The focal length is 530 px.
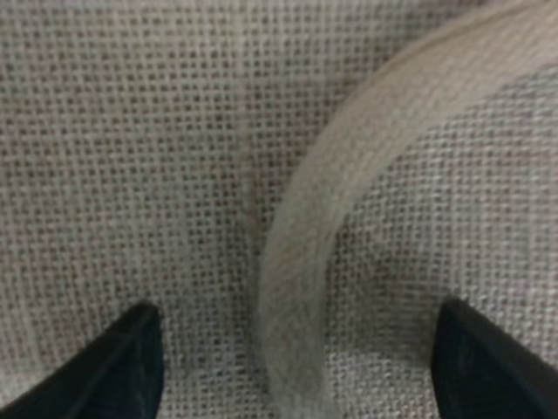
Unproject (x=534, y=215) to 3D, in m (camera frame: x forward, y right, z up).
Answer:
(0.124, 0.058, -0.001)

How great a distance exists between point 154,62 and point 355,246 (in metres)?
0.061

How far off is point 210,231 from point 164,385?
4.0 centimetres

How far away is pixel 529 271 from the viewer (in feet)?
0.418

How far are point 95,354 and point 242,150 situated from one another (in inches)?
2.08

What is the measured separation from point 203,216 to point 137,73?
3.5cm

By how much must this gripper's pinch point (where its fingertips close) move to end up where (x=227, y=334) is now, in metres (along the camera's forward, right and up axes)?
(0.010, -0.017, -0.001)

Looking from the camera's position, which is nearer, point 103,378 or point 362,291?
point 103,378

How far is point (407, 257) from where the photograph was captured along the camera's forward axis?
125 millimetres

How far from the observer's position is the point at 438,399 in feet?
0.398

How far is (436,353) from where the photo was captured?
0.401 ft

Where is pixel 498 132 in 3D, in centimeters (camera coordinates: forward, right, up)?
(11.8, 4.8, 1.8)

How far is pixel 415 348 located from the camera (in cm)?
13.2

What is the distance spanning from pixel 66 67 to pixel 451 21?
0.082m

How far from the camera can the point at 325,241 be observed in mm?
120

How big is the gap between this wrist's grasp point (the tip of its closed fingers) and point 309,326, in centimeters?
0.5

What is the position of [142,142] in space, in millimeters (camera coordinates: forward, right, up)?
(120, -32, 16)

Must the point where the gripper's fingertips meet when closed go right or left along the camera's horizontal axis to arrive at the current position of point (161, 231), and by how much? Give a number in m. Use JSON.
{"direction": "left", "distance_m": 0.032}

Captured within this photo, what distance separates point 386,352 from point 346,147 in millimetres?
53

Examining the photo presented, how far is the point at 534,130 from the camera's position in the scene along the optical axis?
118 mm

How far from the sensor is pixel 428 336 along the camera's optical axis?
0.130 meters

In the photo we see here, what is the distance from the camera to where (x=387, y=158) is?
0.116 meters
